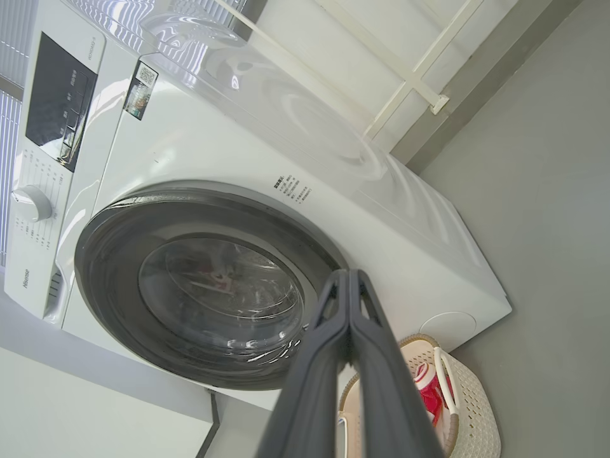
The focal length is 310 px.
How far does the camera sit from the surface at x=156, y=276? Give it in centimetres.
59.6 cm
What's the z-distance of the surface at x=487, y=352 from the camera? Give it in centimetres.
56.4 cm
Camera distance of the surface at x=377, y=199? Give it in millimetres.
523 mm
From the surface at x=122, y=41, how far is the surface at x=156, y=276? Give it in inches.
14.6 in
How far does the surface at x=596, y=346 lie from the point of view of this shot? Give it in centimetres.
40.3 cm
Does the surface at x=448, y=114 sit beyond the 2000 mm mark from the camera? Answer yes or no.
no
